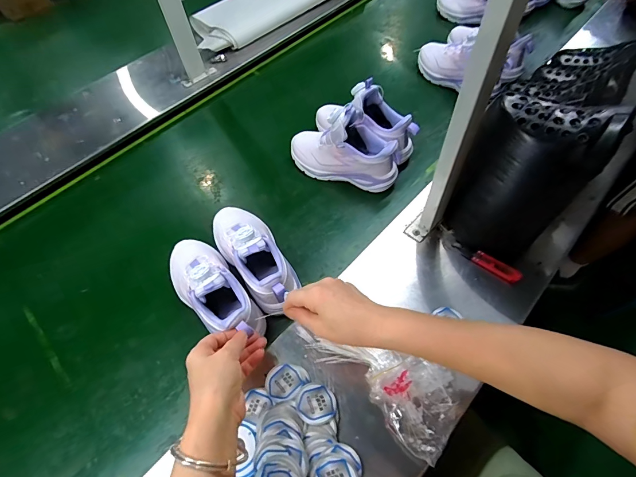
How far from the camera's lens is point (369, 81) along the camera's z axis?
1.929 feet

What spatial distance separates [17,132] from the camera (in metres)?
0.762

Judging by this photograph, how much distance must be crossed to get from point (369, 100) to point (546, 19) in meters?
0.762

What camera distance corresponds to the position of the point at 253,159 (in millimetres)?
709

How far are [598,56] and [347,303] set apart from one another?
677 millimetres

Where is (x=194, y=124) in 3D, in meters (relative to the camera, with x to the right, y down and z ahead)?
(-0.288, -0.266, 0.788)

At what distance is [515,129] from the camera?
0.417 metres

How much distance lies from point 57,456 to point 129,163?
0.530 m

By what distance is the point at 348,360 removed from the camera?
0.459 meters

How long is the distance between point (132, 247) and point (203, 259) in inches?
7.73

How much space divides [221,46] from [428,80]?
51.9cm

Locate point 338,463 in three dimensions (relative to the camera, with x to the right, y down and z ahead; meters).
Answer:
(0.023, 0.253, 0.380)

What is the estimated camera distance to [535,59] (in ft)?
2.909

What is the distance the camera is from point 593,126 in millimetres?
373

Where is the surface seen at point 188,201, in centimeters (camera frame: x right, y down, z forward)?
(-25.3, -7.3, 66.5)

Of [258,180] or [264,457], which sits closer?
[264,457]

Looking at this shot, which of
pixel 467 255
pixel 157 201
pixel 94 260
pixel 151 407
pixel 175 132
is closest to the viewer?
pixel 151 407

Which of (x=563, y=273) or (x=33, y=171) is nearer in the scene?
(x=33, y=171)

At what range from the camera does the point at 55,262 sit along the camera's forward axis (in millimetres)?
615

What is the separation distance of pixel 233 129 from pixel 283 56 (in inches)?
12.44

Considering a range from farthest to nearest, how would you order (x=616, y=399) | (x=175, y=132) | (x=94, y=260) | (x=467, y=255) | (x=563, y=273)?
(x=563, y=273), (x=175, y=132), (x=94, y=260), (x=467, y=255), (x=616, y=399)

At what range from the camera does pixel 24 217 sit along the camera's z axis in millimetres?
665

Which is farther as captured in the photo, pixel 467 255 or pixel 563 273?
pixel 563 273
